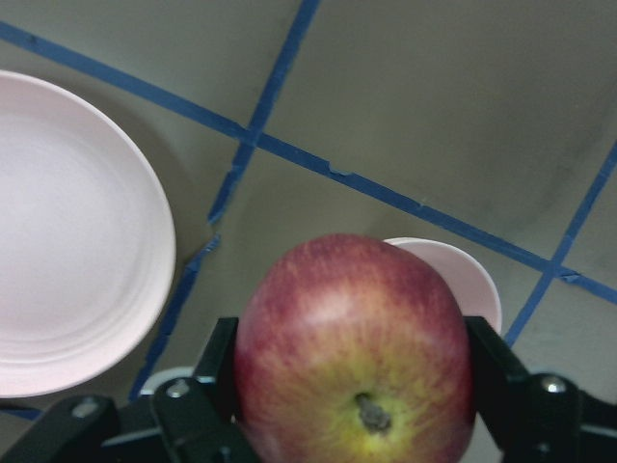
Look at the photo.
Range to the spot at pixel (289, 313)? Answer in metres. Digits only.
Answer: 0.125
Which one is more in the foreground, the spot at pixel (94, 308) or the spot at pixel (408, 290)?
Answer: spot at pixel (408, 290)
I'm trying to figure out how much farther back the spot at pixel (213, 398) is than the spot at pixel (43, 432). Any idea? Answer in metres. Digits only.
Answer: 0.022
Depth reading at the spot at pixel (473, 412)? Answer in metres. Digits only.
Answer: 0.132
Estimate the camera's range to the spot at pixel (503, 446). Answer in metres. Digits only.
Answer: 0.118
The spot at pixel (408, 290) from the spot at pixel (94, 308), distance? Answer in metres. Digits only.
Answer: 0.244
